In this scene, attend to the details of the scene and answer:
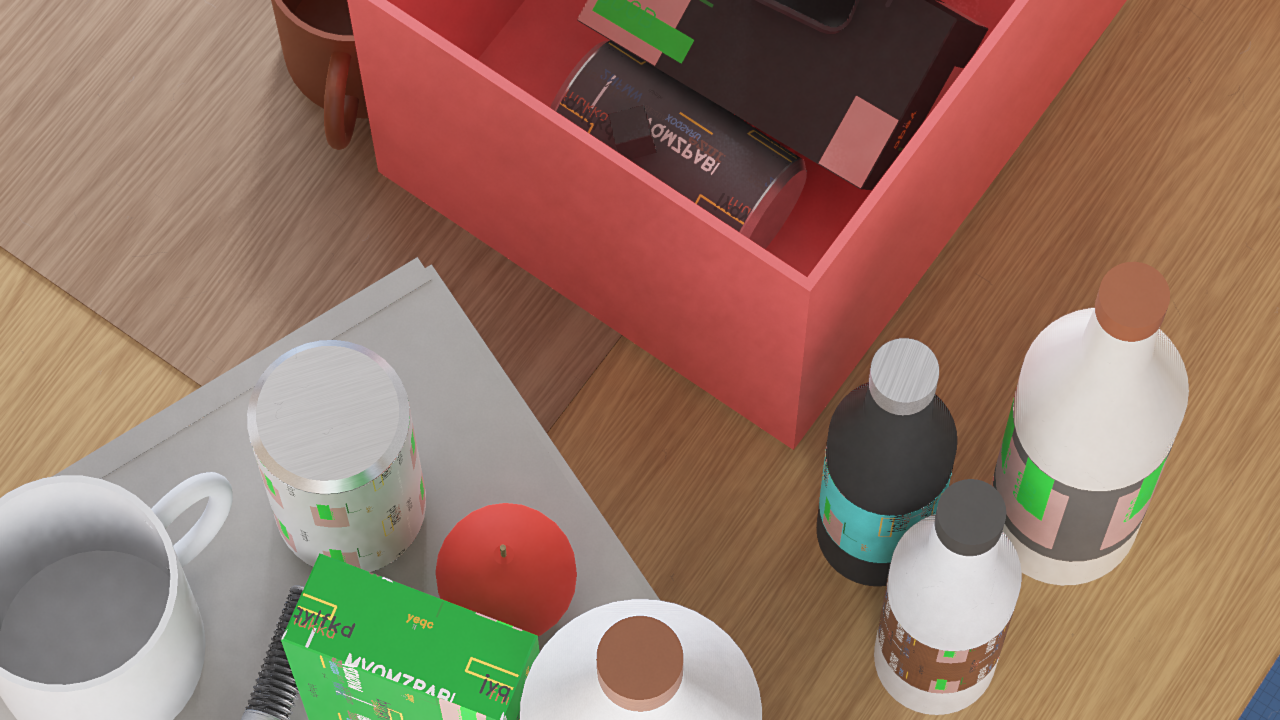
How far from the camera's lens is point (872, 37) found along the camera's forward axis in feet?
6.026

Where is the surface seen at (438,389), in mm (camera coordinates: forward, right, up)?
(1653, -89, -13)

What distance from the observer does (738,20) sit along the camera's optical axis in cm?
185.9

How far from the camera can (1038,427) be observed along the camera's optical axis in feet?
5.535

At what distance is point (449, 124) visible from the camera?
1798mm

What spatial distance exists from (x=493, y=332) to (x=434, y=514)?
28.2cm

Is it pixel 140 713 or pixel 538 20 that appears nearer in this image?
pixel 140 713

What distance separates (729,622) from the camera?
1.852 m

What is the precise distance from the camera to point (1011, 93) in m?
1.827

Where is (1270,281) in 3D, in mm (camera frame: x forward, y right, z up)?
(1913, 321, 40)

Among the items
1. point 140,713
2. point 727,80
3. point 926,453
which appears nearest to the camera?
point 140,713

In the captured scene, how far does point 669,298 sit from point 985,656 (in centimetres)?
22.9

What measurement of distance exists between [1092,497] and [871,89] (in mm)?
244

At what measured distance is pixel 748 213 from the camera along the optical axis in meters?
1.854

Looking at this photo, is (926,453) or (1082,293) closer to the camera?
(926,453)

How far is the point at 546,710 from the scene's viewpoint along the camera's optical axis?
1344 millimetres

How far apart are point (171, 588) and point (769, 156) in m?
0.470
